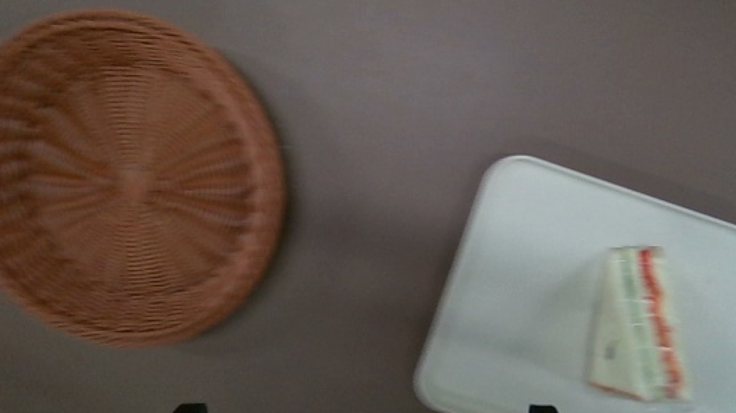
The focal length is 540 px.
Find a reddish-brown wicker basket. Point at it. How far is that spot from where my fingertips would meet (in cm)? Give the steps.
Where the fingertips would meet: at (372, 410), depth ≈ 16.3 cm
Reddish-brown wicker basket: at (125, 182), depth ≈ 50.5 cm
Ahead = object depth - fingertip depth = 50.5 - 16.3 = 34.2 cm
Right of the fingertips ≈ -25.7 cm
Down from the fingertips ≈ -10.4 cm
Total distance = sqrt(ahead^2 + right^2 + down^2) = sqrt(34.2^2 + (-25.7)^2 + (-10.4)^2) = 44.0 cm
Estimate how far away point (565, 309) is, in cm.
52.4
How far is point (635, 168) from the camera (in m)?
0.499
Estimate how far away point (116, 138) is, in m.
0.499
